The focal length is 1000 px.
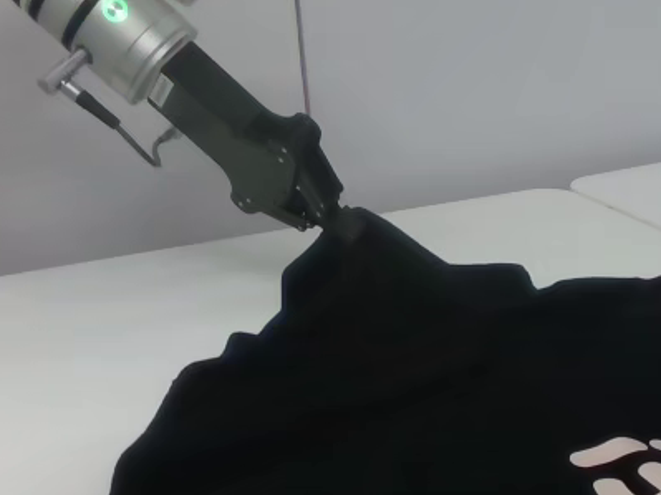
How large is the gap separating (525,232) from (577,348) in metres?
0.222

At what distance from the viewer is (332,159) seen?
2.753 ft

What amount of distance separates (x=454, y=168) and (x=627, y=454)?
1.525ft

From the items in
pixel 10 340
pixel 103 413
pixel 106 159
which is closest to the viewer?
pixel 103 413

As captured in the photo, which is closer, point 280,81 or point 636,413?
point 636,413

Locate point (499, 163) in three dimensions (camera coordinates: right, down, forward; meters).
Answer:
(0.149, -0.075, 0.883)

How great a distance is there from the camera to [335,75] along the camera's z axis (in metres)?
0.819

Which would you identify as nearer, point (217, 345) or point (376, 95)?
point (217, 345)

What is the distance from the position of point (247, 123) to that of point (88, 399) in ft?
0.598

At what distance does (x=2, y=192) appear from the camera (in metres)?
0.783

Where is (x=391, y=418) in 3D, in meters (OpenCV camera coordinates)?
(0.030, 0.084, 0.487)

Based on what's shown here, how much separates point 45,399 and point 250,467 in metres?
0.151

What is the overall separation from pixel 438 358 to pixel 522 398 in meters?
0.058

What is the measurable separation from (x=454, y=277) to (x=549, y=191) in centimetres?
26.8

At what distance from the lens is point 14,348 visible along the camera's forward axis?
0.622 meters

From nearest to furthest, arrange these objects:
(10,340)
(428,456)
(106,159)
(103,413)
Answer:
1. (428,456)
2. (103,413)
3. (10,340)
4. (106,159)

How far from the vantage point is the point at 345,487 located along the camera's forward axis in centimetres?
43.3

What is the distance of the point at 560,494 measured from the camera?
0.415 meters

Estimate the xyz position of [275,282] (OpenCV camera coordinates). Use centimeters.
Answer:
(-3.8, 2.4, 69.4)

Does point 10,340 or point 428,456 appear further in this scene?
point 10,340

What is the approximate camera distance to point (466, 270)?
64.3 cm

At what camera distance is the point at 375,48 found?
0.821 m

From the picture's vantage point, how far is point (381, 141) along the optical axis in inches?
33.35
